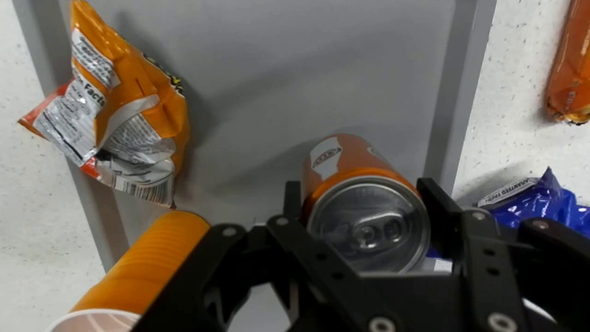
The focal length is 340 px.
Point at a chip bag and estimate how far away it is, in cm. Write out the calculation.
Pixel: (111, 118)
Endpoints: (76, 164), (154, 60)
Span in the image = sqrt((154 - 76)^2 + (164 - 60)^2) = 130 px
Physical span ≈ 8.4 cm
Distance from the camera = focal length * physical span / span in the image = 340 * 8.4 / 130 = 22.0 cm
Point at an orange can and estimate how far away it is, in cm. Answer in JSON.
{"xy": [365, 213], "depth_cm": 14.7}
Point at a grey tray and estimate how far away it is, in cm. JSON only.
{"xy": [302, 69], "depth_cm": 24.6}
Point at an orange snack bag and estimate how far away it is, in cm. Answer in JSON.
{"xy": [568, 86], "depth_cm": 23.8}
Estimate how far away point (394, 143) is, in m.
0.27
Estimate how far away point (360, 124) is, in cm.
26.4
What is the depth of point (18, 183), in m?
0.29
